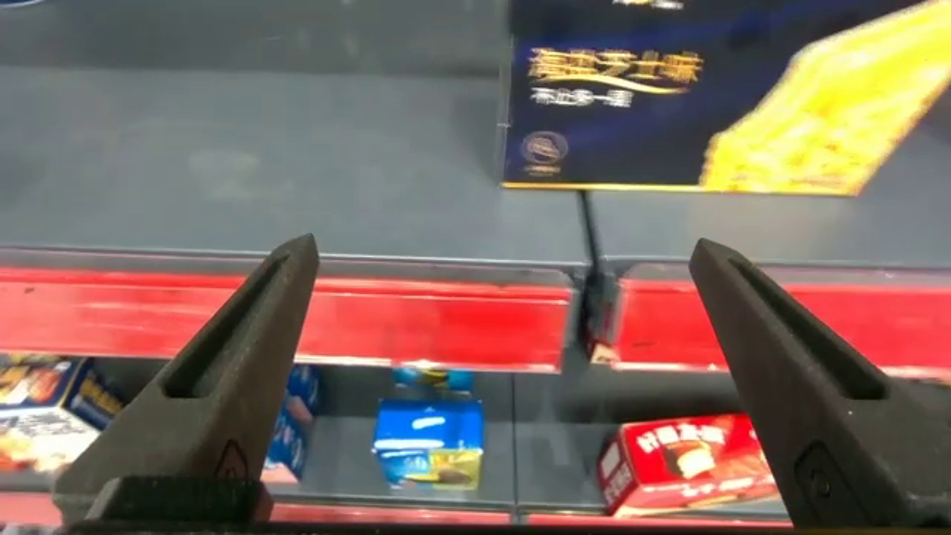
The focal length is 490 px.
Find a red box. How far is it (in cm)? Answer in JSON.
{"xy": [685, 462], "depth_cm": 44.3}
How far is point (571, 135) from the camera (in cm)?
20.2
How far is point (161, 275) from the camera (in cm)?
19.9
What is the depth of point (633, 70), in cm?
17.9
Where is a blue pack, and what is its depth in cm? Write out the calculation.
Position in the image: (427, 440)
Edges: (375, 442), (482, 444)
Span in pixels = sqrt((482 - 375)**2 + (444 - 442)**2) = 107 px
Physical span ~ 9.6 cm
Depth = focal length * physical span / span in pixels = 490 * 9.6 / 107 = 44.0 cm
